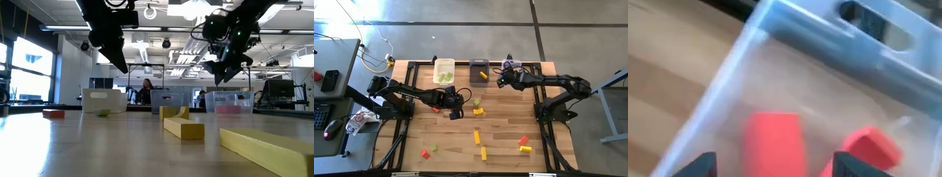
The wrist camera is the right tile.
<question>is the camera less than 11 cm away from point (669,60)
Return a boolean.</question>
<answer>false</answer>
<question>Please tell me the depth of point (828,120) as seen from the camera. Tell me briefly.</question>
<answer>Somewhere near 26.5 cm.</answer>
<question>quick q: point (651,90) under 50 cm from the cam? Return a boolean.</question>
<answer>true</answer>
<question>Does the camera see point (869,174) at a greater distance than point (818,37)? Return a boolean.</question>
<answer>false</answer>
